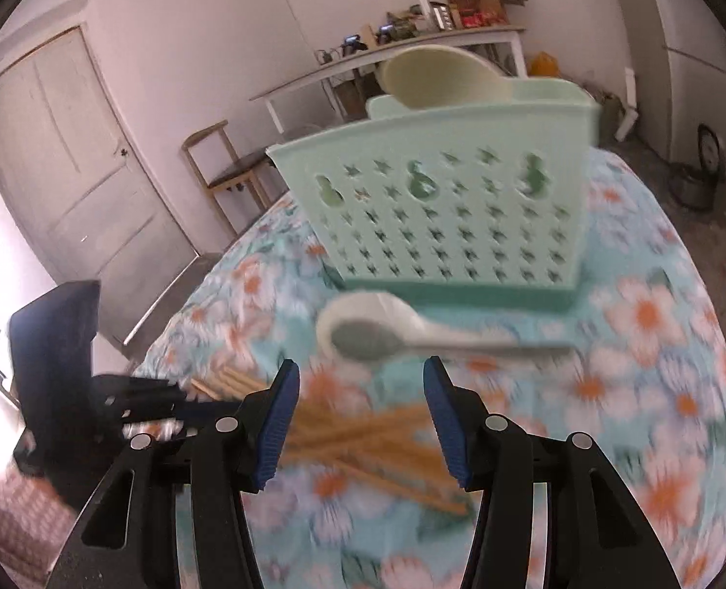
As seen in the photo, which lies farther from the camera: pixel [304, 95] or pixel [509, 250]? Pixel [304, 95].
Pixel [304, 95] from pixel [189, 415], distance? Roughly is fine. 243 centimetres.
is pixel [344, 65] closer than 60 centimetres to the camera No.
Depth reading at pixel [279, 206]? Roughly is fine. 45 centimetres.
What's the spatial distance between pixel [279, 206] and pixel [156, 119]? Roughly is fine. 146 centimetres.
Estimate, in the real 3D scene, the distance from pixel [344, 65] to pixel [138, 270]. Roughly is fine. 150 centimetres.
